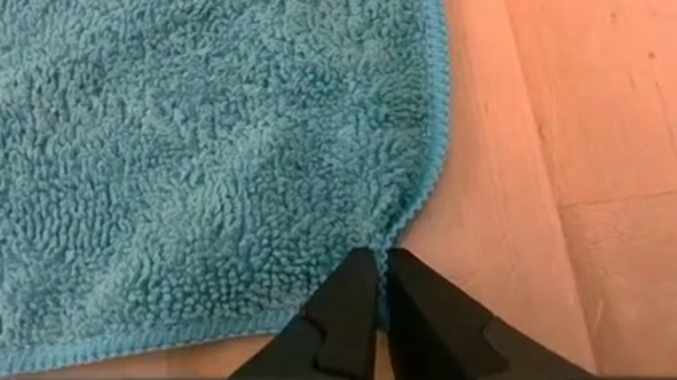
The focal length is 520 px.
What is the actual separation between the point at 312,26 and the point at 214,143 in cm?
3.6

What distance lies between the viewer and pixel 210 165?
11.5 cm

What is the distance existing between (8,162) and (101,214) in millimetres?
26

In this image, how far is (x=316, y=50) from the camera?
4.71 inches

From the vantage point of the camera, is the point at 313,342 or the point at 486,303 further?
the point at 486,303

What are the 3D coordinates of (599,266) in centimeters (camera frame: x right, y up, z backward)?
(5.2, -1.5, -10.5)

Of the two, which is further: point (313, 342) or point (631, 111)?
point (631, 111)

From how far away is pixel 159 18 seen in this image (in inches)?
4.89

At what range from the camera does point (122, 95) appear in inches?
4.74

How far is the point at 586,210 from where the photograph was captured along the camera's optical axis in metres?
0.107

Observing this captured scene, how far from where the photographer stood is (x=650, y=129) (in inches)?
4.37

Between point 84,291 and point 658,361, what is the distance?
0.116 meters

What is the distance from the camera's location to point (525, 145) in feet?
0.366

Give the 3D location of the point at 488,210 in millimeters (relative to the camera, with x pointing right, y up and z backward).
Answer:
(31, -4, -109)

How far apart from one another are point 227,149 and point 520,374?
78 mm

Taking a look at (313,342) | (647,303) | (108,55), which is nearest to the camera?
(313,342)

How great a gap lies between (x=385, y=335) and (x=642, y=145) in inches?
2.68

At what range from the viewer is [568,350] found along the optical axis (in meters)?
0.101

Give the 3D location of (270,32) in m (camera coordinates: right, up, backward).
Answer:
(-0.016, 0.037, -0.122)

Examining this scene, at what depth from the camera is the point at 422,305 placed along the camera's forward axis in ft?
0.256

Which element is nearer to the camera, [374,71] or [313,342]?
[313,342]

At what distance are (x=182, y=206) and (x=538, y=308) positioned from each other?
0.252 feet

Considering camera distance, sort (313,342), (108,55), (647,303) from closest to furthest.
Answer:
(313,342), (647,303), (108,55)
